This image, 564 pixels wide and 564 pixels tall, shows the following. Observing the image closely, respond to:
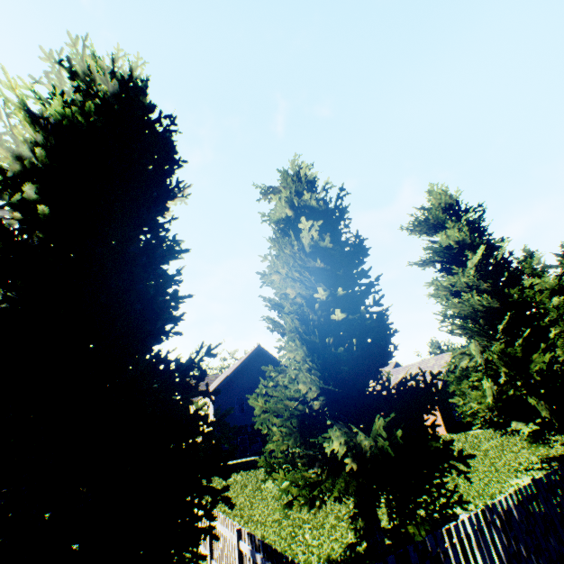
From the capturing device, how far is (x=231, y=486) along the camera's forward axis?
702 inches

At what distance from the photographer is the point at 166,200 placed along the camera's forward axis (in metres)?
6.29

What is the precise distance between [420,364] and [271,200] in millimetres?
33678

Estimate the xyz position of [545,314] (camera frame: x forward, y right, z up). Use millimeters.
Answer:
(12163, 11190, -1396)

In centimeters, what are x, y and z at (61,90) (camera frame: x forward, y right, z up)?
(627, -477, 415)

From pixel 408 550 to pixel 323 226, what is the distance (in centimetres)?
801

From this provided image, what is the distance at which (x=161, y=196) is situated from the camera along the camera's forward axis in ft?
20.4

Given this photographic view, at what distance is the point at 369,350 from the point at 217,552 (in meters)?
5.99

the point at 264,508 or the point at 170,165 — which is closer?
the point at 170,165

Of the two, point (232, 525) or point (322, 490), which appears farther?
point (322, 490)

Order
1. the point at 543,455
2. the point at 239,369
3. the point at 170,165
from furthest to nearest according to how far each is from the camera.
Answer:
1. the point at 239,369
2. the point at 543,455
3. the point at 170,165

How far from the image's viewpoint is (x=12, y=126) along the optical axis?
4.49m

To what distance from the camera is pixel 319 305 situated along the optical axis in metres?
8.67

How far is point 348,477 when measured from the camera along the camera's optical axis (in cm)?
610

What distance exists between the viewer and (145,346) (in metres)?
4.73

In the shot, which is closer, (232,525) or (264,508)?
(232,525)

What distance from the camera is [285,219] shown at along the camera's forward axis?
9969mm

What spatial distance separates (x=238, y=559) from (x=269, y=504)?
8346 millimetres

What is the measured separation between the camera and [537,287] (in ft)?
57.1

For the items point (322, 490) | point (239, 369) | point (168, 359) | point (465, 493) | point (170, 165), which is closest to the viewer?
point (168, 359)

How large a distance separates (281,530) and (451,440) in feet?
20.1

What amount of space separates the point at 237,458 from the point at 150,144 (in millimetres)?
28452

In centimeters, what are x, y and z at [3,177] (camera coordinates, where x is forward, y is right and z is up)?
(505, -486, 183)
